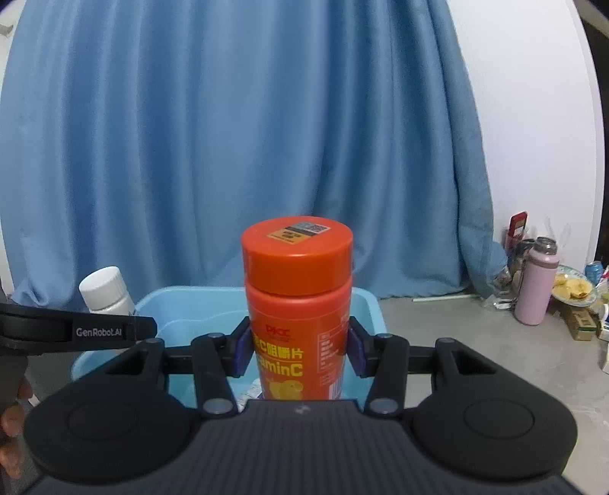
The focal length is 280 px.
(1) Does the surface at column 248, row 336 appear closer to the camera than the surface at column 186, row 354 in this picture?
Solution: nope
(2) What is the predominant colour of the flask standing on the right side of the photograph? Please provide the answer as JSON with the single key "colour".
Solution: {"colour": "pink"}
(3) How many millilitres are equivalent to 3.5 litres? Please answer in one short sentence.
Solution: 3.5 litres is equivalent to 3,500 millilitres.
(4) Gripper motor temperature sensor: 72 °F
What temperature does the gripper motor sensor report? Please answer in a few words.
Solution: 72 °F
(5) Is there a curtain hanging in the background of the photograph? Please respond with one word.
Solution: Yes
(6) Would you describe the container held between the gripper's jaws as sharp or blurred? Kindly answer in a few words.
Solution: Sharp and in focus
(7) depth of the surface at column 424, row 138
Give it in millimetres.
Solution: 554 mm
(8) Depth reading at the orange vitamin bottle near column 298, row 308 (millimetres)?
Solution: 94 mm
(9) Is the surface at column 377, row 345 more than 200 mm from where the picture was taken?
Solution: nope
